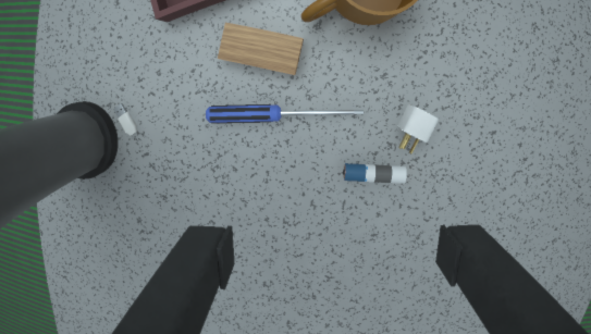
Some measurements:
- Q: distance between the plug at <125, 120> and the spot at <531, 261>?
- 527mm.
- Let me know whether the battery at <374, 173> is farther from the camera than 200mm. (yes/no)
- Yes.
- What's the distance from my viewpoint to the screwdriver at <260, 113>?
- 386mm.
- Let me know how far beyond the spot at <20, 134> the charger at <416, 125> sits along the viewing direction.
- 95mm.
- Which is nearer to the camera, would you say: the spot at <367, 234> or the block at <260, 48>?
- The block at <260, 48>.
